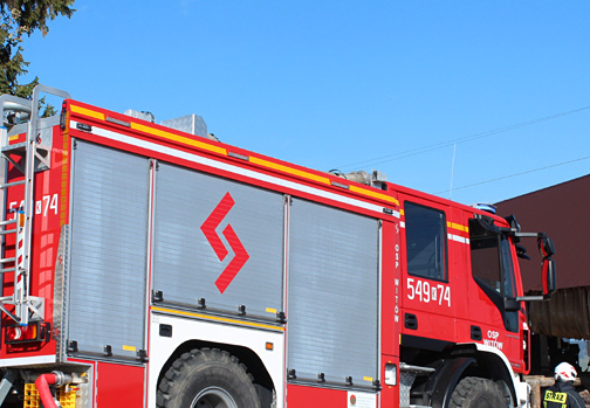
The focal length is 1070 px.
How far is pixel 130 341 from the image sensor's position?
881 centimetres

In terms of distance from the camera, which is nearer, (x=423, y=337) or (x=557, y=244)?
(x=423, y=337)

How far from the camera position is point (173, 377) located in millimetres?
9055

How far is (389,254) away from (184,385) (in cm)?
348

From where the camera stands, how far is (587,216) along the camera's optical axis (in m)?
31.7

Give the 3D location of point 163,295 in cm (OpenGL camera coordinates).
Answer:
(-113, -78, -917)

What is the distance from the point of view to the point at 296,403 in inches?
403

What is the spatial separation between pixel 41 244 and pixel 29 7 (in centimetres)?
1643

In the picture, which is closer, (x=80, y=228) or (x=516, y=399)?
(x=80, y=228)

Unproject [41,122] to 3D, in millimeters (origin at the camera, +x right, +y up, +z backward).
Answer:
(-2096, 675, -8946)

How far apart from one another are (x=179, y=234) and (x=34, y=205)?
1.30m

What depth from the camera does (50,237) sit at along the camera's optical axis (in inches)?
342

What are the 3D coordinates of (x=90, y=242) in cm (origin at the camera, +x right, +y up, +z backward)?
(-166, -32, -876)

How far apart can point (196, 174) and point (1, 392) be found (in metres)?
2.53

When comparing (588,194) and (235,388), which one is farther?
(588,194)

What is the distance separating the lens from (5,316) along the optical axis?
8756 millimetres

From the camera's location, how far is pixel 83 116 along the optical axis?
883 centimetres

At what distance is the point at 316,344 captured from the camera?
418 inches

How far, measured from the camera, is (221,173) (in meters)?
9.92

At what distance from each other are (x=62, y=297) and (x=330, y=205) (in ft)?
11.6

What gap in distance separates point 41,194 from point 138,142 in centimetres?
97

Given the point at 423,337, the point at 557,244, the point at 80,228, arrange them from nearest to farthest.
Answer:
1. the point at 80,228
2. the point at 423,337
3. the point at 557,244

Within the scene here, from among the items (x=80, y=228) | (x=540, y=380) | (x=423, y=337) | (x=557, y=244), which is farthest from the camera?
(x=557, y=244)
